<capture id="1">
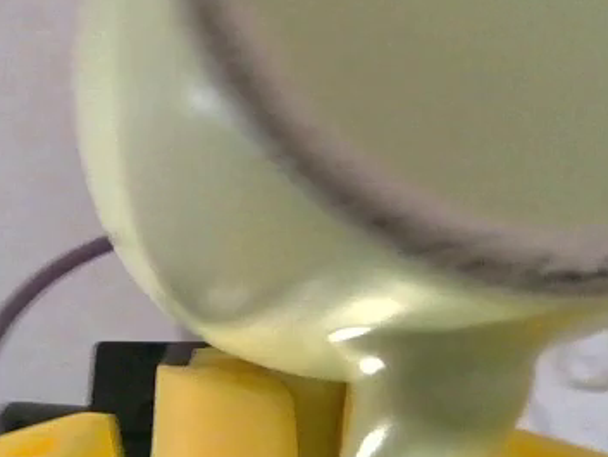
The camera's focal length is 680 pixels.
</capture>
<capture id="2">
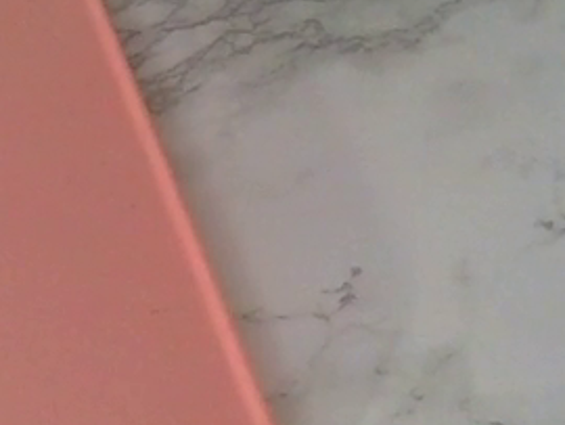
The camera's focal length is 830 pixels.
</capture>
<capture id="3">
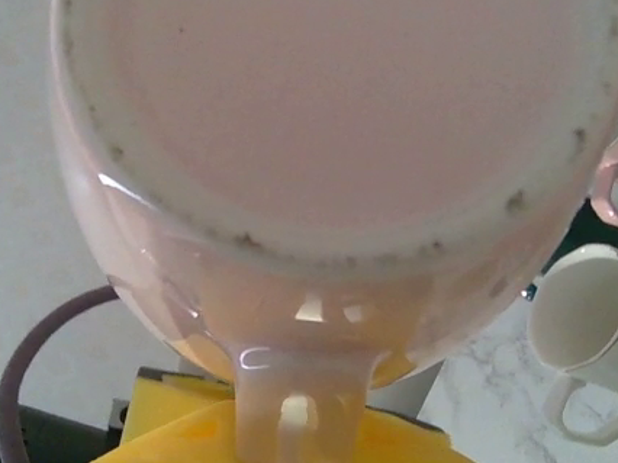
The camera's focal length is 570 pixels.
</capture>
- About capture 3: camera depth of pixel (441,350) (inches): 3
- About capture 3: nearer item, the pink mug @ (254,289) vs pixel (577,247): pink mug @ (254,289)
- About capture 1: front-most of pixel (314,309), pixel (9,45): pixel (314,309)
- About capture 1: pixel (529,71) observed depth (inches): 2
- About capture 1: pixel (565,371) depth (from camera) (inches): 20
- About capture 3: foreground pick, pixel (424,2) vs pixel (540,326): pixel (424,2)
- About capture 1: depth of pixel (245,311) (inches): 3
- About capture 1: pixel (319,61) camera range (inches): 2
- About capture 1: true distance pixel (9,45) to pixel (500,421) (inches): 23
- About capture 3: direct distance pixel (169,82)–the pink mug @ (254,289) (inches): 1
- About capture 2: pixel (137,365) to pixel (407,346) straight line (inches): 4
